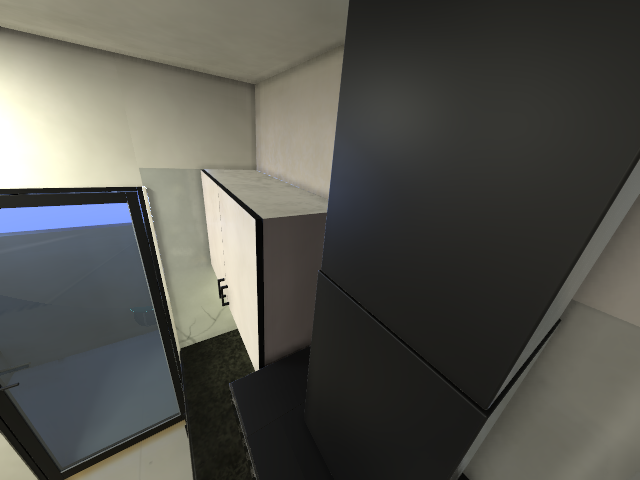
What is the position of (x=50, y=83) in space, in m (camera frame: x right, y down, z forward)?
(-1.140, -0.662, 0.950)

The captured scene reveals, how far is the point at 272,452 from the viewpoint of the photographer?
1.937ft

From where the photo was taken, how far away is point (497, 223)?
0.657 feet

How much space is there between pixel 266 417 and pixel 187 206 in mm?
1237

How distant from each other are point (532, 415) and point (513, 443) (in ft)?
0.31

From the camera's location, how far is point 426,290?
269 mm

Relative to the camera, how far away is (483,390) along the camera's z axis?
0.23 metres

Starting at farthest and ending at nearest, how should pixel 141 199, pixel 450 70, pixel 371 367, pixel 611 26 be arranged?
1. pixel 141 199
2. pixel 371 367
3. pixel 450 70
4. pixel 611 26

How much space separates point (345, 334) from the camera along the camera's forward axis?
1.370ft

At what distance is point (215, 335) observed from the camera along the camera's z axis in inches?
73.52

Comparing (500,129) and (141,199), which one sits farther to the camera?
(141,199)

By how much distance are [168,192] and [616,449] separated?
177.9 centimetres

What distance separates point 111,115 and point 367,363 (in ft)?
5.00

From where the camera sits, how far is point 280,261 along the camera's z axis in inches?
27.56

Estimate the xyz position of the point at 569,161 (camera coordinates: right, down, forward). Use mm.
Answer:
(177, -56, 160)

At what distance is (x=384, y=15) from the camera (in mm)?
262

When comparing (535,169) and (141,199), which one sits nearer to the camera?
(535,169)

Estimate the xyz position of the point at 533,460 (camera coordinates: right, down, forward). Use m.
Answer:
(0.432, 0.446, 0.454)

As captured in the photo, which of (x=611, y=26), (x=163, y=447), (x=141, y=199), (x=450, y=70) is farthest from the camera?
(x=163, y=447)

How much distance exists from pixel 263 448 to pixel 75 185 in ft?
4.68

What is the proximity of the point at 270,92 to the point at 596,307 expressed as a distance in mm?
1414

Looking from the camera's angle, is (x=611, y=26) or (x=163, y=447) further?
(x=163, y=447)

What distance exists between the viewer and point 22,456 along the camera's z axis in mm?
1422
